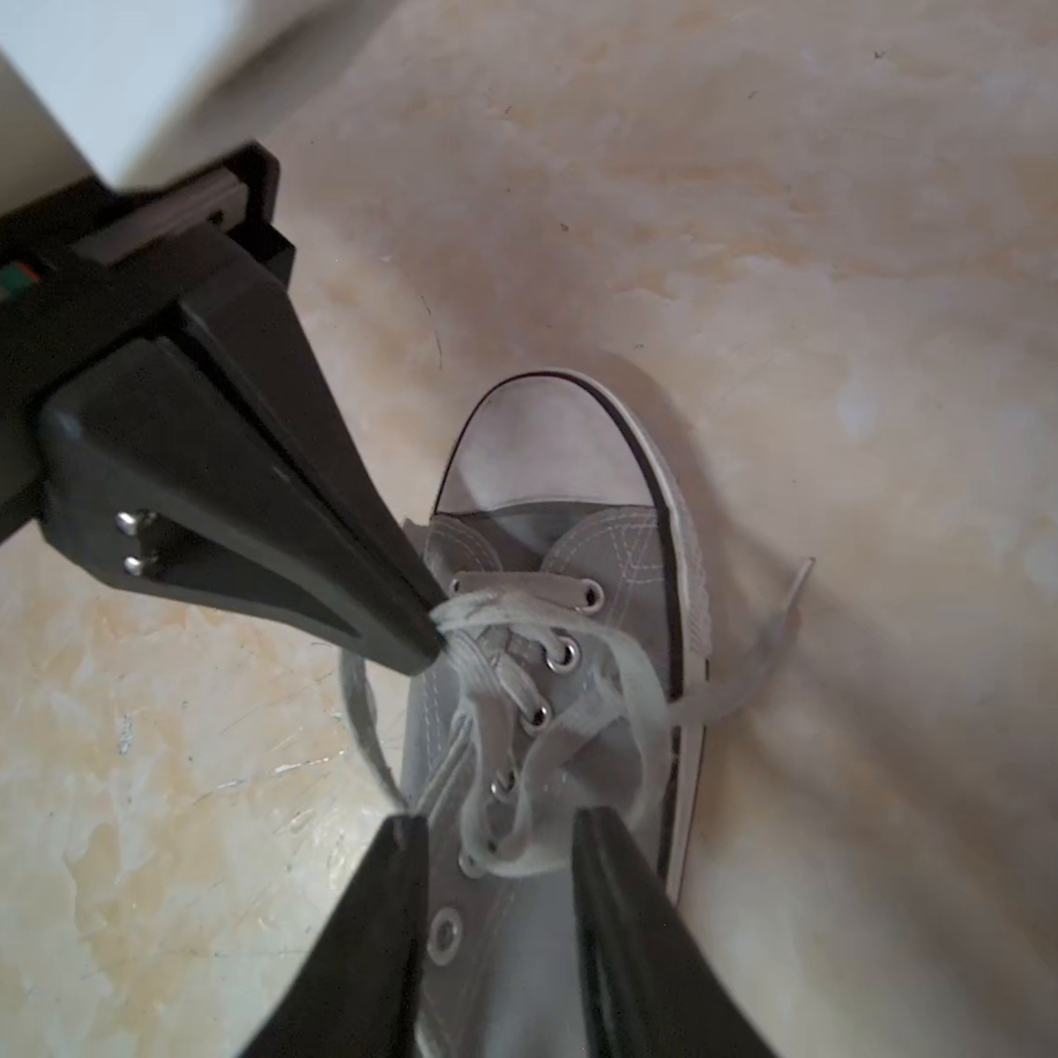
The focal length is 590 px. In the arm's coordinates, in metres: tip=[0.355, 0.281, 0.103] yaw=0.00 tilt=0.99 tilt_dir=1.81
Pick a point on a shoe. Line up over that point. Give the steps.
Shoe: pixel (554, 541)
Where the gripper would land: (565, 858)
Offset right in the image ≈ -0.001 m
Offset up in the image ≈ 0.077 m
Image right, in the arm's axes = (cos(yaw), sin(yaw)) = (cos(0.00), sin(0.00)) = (1.000, 0.000)
Image up, in the arm's axes = (-sin(yaw), cos(yaw)) = (0.000, 1.000)
Move = offset right × image right + offset up × image up = -0.001 × (1.000, 0.000) + 0.077 × (0.000, 1.000) = (-0.001, 0.077) m
Target = tip + move = (0.355, 0.281) + (-0.001, 0.077) = (0.354, 0.358) m
Distance to move = √((-0.001)² + 0.077²) = 0.077 m
Lined up before moving (within 0.02 m)? 0.077 ≥ 0.02, so no
